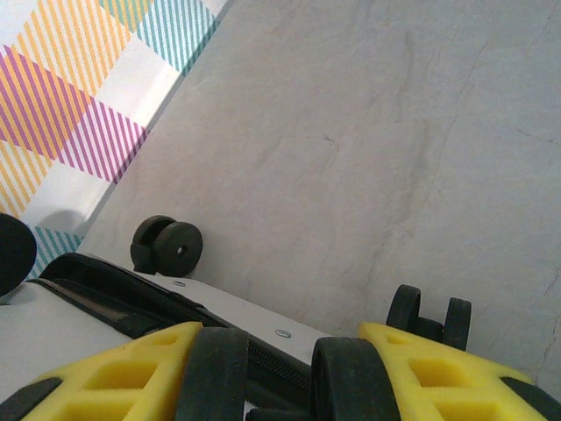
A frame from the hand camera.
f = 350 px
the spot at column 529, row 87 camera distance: 0.26 m
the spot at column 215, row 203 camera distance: 0.38 m
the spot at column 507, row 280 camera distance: 0.24 m
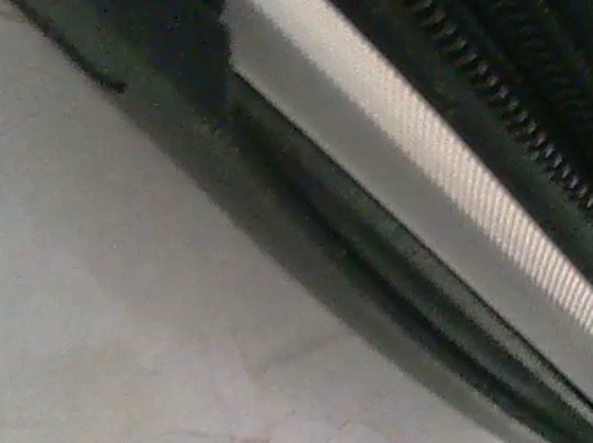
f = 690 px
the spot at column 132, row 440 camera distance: 0.15 m
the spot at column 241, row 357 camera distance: 0.17 m
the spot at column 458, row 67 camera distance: 0.09 m
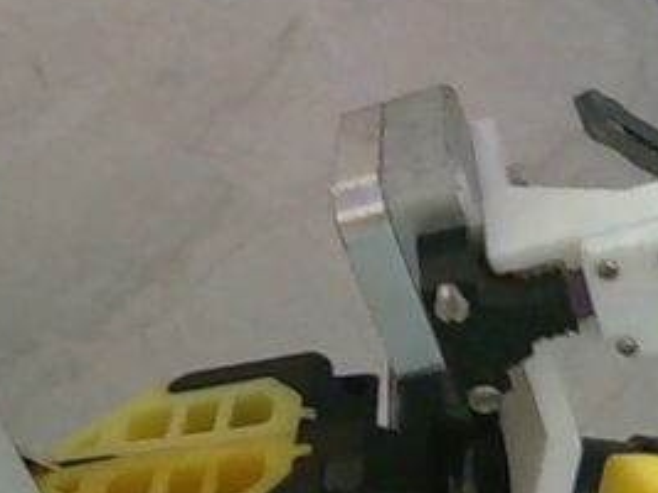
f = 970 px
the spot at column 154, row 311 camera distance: 0.35 m
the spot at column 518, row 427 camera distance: 0.18 m
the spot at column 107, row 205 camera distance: 0.36 m
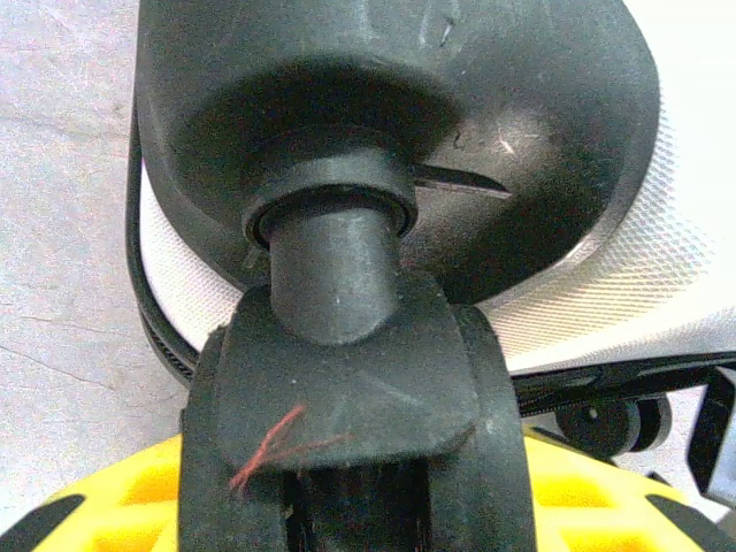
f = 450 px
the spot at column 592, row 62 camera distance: 0.07 m
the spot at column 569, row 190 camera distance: 0.08 m
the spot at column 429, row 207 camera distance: 0.08 m
